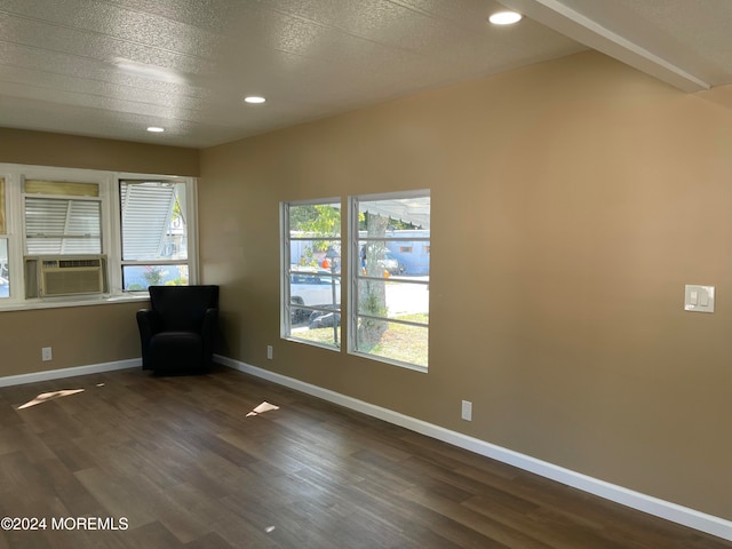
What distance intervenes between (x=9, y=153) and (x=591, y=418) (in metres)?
5.42

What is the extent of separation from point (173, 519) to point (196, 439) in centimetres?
110

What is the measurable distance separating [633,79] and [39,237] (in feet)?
18.0

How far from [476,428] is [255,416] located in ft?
5.86

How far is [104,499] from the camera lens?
2895 millimetres

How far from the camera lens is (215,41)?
269cm

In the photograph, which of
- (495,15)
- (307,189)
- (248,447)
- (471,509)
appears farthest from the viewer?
(307,189)

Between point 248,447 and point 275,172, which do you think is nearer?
point 248,447

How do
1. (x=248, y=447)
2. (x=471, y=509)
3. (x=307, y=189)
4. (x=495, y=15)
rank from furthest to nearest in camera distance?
(x=307, y=189) → (x=248, y=447) → (x=471, y=509) → (x=495, y=15)

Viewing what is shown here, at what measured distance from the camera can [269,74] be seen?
3266mm

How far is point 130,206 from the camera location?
19.7ft

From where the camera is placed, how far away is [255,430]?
3.94 m

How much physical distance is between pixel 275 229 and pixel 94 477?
2.73 m

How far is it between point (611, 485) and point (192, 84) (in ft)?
11.5

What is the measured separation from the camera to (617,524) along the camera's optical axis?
263 cm

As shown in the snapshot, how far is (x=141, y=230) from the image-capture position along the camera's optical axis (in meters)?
6.07

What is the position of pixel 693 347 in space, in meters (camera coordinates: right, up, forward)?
(1.60, -0.35, 2.57)

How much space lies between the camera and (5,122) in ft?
15.5

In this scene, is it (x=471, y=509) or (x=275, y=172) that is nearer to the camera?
(x=471, y=509)

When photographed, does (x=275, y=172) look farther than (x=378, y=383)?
Yes

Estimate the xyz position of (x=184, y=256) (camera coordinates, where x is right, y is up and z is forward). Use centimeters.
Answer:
(-220, 22, 639)

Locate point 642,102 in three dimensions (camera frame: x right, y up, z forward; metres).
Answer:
(1.41, 0.88, 2.69)

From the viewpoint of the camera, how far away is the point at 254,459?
11.2 feet
